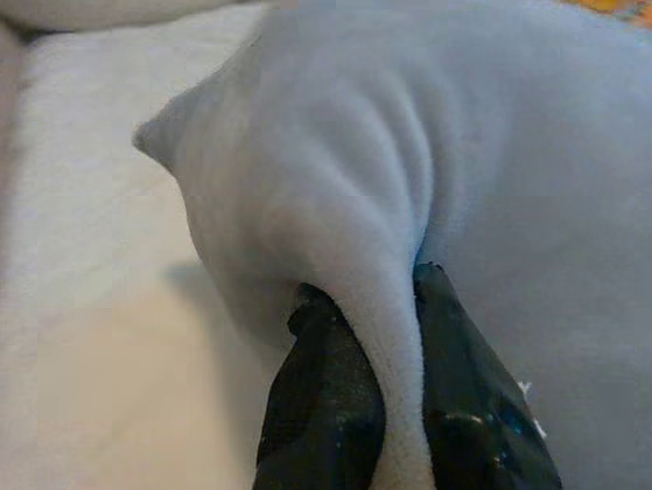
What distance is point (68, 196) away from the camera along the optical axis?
20.13 inches

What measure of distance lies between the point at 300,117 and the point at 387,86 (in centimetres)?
2.0

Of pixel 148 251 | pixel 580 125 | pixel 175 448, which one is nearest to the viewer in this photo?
pixel 580 125

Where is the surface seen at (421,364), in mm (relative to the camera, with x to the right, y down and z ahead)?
(13, 16, 64)

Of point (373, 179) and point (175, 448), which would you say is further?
point (175, 448)

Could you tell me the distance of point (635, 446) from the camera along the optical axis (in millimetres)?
76

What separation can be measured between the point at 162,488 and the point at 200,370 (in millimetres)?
77

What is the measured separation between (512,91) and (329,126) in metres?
0.046

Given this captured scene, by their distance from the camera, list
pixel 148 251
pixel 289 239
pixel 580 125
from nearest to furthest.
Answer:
pixel 289 239 → pixel 580 125 → pixel 148 251

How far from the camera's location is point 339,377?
63mm

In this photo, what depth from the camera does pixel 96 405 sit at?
311 millimetres

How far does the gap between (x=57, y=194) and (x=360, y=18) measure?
485 millimetres

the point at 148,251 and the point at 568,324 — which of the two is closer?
the point at 568,324

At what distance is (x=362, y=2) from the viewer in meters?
0.149

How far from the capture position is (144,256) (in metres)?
0.425

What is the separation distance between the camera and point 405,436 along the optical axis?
6.1 centimetres

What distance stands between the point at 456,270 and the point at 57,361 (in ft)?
1.087

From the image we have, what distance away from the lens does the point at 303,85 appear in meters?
0.111

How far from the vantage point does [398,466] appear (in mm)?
60

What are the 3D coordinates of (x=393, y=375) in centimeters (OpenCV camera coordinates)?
(0.9, 1.8, 6.4)

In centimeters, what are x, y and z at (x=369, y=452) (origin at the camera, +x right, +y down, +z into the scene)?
(0.6, 2.7, 6.0)

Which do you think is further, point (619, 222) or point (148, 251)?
point (148, 251)
